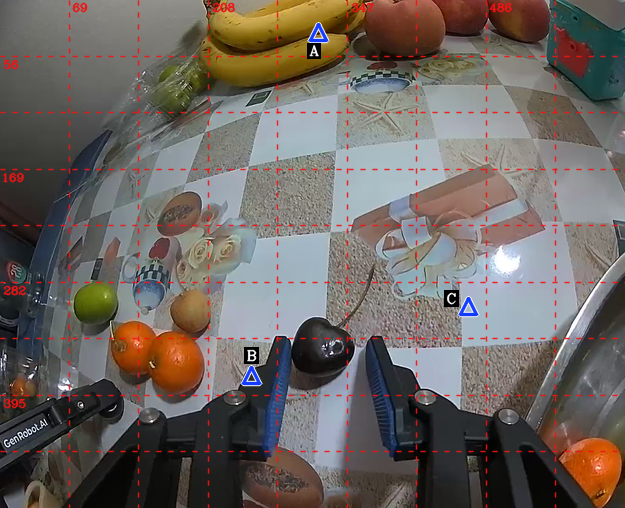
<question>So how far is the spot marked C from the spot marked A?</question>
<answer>257 mm</answer>
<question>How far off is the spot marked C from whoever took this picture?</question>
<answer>117 mm</answer>
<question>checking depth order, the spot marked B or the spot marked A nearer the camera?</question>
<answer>The spot marked B</answer>
